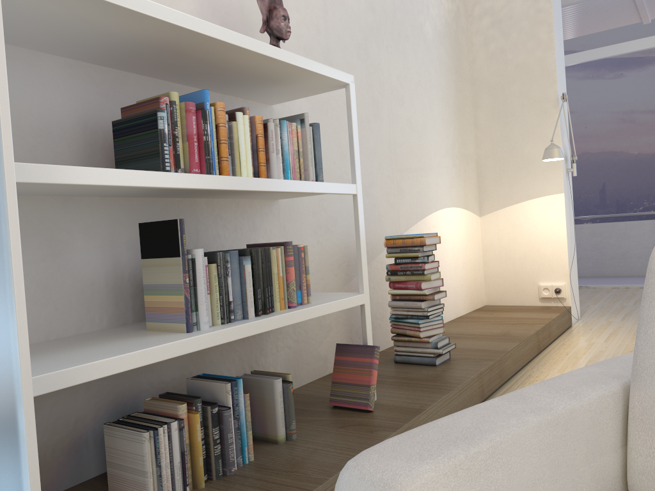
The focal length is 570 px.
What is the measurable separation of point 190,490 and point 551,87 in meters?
4.20

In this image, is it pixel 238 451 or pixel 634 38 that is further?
pixel 634 38

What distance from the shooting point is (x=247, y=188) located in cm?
182

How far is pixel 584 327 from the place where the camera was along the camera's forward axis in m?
4.53

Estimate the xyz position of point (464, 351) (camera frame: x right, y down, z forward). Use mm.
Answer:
(786, 610, 3249)

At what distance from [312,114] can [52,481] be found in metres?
2.00

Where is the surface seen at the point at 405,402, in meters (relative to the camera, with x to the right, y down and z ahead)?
(0.33, 0.66, 2.38)

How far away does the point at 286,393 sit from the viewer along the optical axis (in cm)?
203

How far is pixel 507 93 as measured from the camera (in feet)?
15.8

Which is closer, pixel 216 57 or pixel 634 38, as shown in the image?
pixel 216 57

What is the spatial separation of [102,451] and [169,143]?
103 cm

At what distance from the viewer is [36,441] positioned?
1002 mm

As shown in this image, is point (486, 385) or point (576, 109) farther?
point (576, 109)

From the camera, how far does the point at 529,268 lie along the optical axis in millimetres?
4800

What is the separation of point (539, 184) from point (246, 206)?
309 cm

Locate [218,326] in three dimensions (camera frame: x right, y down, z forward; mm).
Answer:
(-340, 252, 1768)

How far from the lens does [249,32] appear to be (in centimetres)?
256

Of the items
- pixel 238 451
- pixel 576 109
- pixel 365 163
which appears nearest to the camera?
pixel 238 451

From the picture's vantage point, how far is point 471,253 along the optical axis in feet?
15.7

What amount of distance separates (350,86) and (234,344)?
1189mm

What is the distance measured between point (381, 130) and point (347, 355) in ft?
5.52

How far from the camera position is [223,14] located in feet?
7.97

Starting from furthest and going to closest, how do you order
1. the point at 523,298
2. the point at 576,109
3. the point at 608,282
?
the point at 576,109 > the point at 608,282 > the point at 523,298
